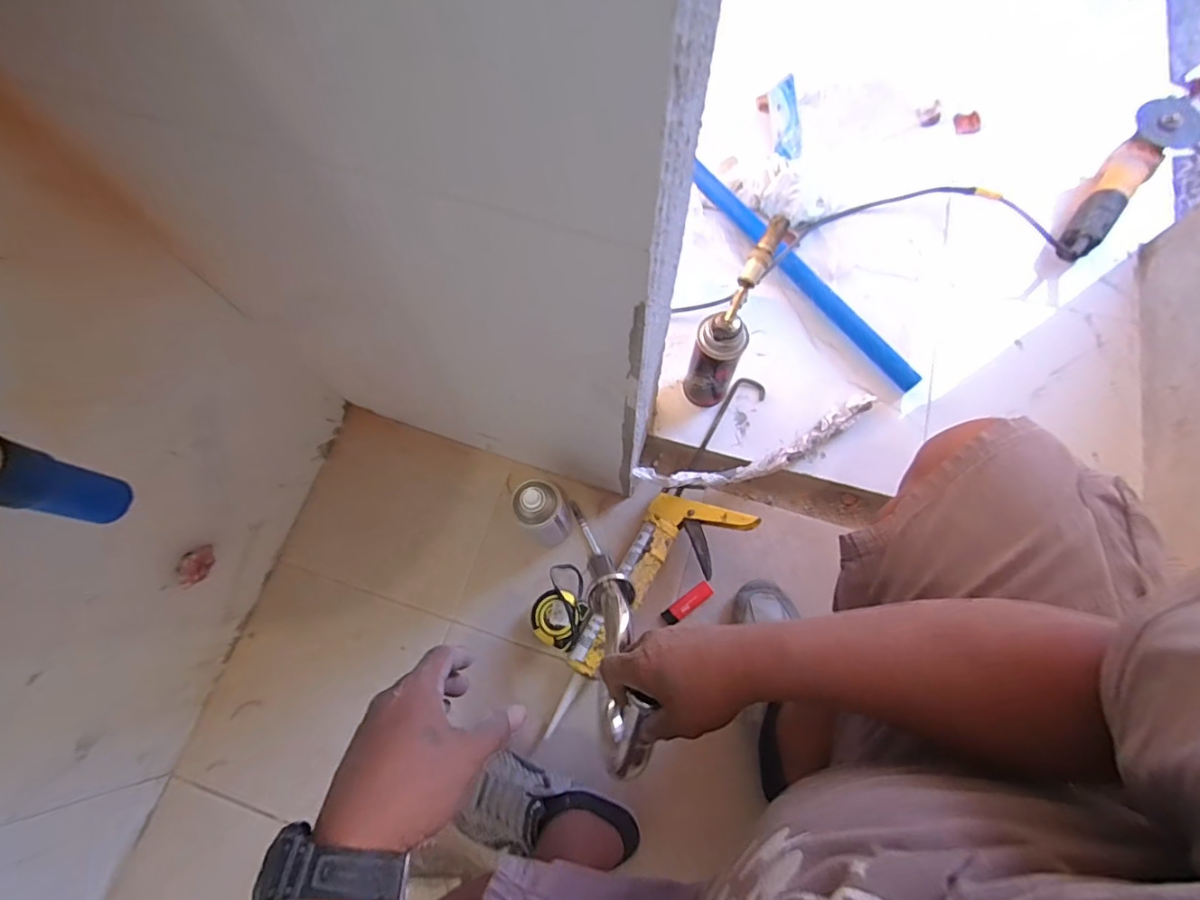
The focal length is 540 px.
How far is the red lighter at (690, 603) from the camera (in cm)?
75.7
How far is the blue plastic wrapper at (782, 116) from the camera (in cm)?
94.5
